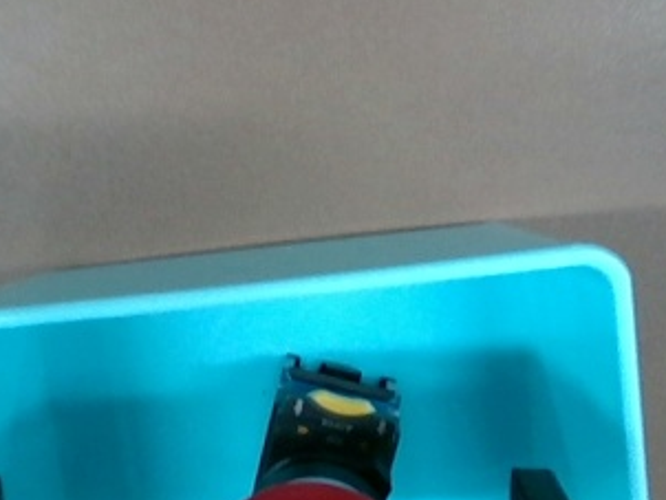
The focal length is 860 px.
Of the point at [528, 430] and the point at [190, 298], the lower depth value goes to the point at [190, 298].
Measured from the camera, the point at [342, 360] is 23cm away.
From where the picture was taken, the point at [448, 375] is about 22cm away.
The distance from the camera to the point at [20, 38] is 21cm.
